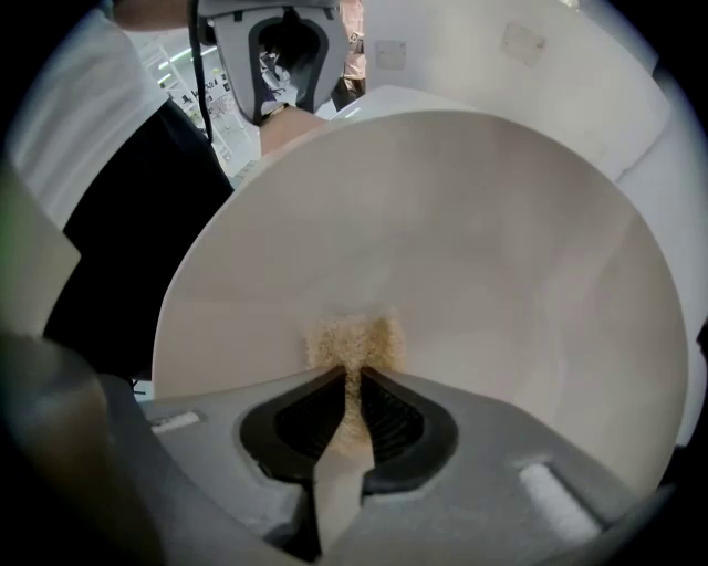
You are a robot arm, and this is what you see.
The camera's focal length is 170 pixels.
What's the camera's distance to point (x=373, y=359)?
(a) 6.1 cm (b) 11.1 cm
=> (b)
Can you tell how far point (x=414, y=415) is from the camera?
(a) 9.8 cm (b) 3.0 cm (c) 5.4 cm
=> (c)
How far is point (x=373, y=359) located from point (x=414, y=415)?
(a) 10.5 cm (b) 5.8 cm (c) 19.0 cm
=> (b)
